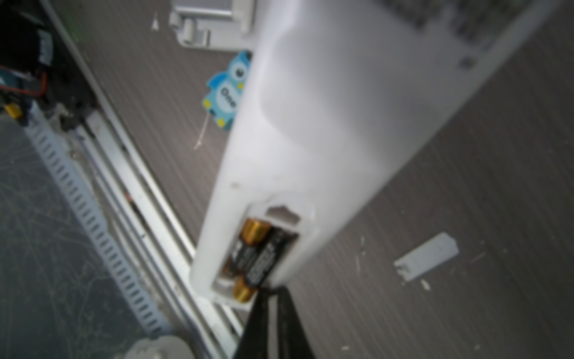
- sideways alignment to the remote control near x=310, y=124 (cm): 1 right
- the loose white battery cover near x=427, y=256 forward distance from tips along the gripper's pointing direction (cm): 9
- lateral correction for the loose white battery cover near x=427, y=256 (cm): 16 right
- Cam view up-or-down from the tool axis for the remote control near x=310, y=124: up
